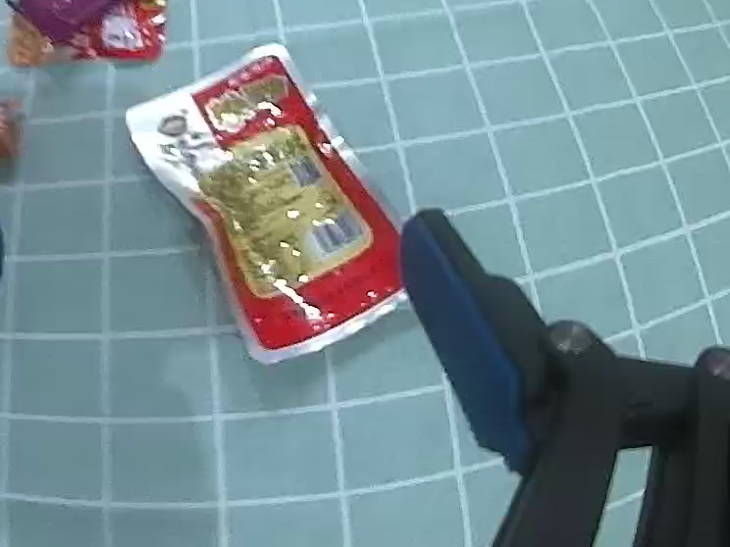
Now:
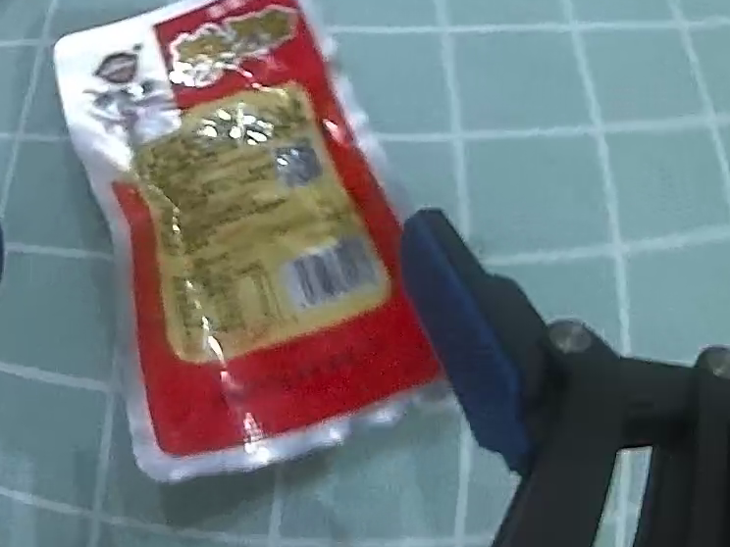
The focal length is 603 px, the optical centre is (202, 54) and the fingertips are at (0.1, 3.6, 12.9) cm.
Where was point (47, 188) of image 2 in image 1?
[140, 211]
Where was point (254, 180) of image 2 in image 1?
[279, 186]
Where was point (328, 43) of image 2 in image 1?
[311, 96]
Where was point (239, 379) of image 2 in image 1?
[294, 303]
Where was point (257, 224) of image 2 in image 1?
[286, 212]
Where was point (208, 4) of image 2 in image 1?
[227, 77]
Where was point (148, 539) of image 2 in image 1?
[252, 423]
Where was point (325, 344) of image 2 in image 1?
[340, 275]
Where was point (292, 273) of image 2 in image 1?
[313, 237]
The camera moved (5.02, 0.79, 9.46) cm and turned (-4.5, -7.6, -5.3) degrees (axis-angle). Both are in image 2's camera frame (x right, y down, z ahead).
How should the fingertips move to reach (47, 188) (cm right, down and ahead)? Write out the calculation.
Same point in image 1: (140, 211)
Lens distortion: small
Corrected for the turn = (140, 211) rotated by (4.5, 7.6, 5.3) degrees = (209, 158)
Shift in x = 209 − 47 = 162 px
Pixels from centre = 209 − 202 = 7 px
Depth = (focal length × move right − pixels from centre × move ahead) / shift = (603 × 5.02 − 7 × 9.46) / 162 = (3027.06 − 66.22) / 162 = 2960.84 / 162 = 18.3 cm
Right of the camera ≈ -4.9 cm
Down from the camera ≈ 4.2 cm
From the fingertips = (right, down, depth) − fingertips = (-4.9, 4.2, 18.3) − (0.1, 3.6, 12.9) = (-5.0, 0.6, 5.4) cm
Would closing now pinch that exact spot? no
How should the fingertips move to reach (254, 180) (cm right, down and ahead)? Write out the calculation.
Same point in image 1: (279, 186)
Lens distortion: small
Corrected for the turn = (279, 186) rotated by (4.5, 7.6, 5.3) degrees = (350, 150)
Shift in x = 350 − 254 = 96 px
Pixels from centre = 350 − 202 = 148 px
Depth = (focal length × move right − pixels from centre × move ahead) / shift = (603 × 5.02 − 148 × 9.46) / 96 = (3027.06 − 1400.08) / 96 = 1626.98 / 96 = 16.9 cm
Right of the camera = (x − centre x) × depth / focal length = (254 − 202) × 16.9 / 603 = 1.5 cm
Down from the camera = (y − centre y) × depth / focal length = (180 − 54) × 16.9 / 603 = 3.5 cm
From the fingertips = (right, down, depth) − fingertips = (1.5, 3.5, 16.9) − (0.1, 3.6, 12.9) = (1.4, -0.1, 4.0) cm
Would closing now pinch that exact spot? no
